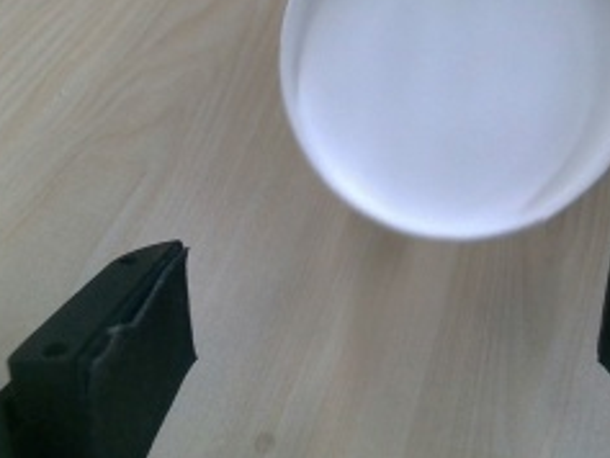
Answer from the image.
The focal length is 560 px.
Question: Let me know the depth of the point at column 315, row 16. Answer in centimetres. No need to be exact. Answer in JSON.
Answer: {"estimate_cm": 13}

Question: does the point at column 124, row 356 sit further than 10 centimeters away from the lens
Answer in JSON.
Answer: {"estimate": false}

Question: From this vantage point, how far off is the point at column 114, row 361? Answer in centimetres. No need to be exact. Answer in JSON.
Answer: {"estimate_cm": 7}

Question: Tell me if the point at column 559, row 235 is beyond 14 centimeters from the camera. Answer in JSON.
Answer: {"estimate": true}

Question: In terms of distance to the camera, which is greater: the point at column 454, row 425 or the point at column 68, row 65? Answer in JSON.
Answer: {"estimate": "point at column 68, row 65"}

